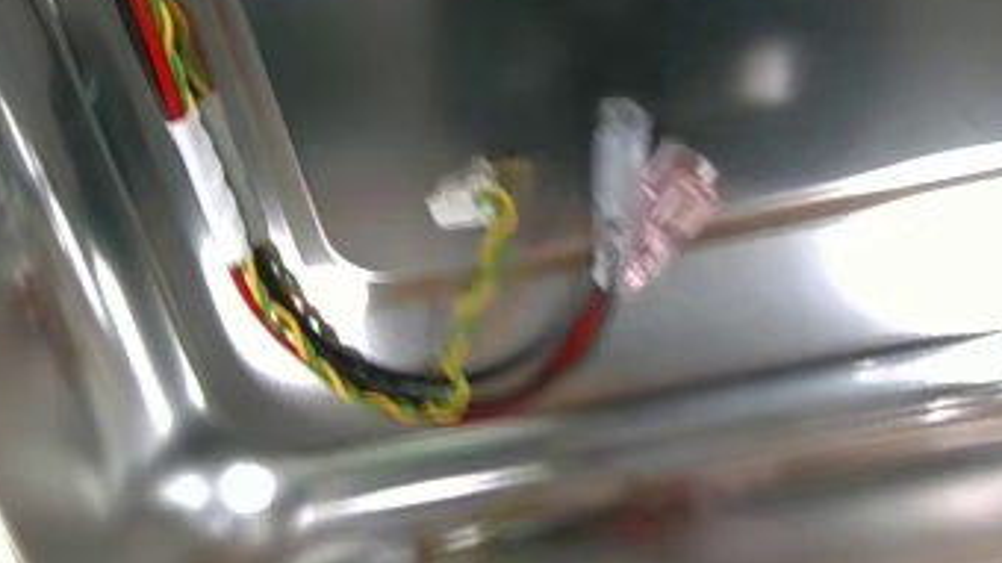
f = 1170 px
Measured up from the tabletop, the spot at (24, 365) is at 1.8 cm.
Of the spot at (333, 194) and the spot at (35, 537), the spot at (333, 194) is lower.
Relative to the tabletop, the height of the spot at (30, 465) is 2.2 cm.
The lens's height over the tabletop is 15.3 cm.
